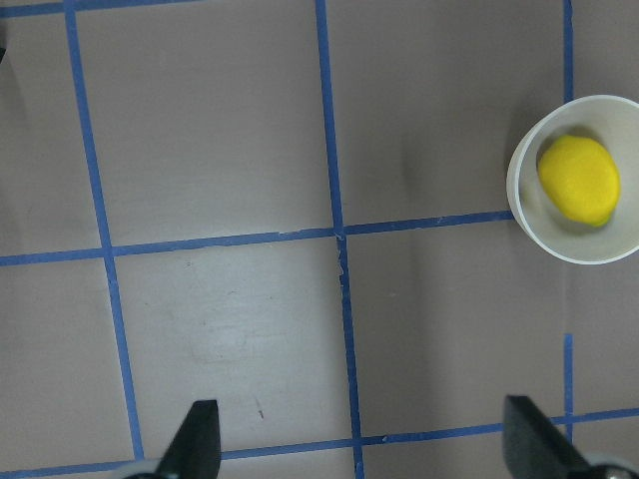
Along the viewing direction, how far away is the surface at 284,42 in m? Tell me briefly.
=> The depth is 0.448 m.
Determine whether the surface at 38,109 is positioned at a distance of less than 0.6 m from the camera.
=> yes
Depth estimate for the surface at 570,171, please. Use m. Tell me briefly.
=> Maybe 0.442 m.
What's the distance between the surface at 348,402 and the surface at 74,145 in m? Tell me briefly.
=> approx 0.388 m
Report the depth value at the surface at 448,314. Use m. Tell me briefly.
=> The camera is 0.496 m from the surface at 448,314.
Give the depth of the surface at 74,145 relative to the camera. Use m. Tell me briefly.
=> Roughly 0.455 m.
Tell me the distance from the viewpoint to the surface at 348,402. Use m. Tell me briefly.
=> 0.506 m.
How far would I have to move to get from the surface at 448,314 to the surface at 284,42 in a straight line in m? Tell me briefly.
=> ~0.325 m
